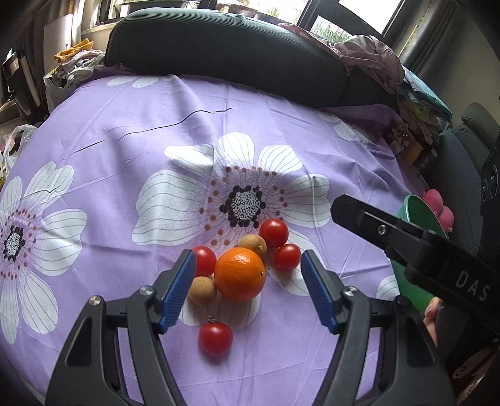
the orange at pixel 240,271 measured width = 4 cm.
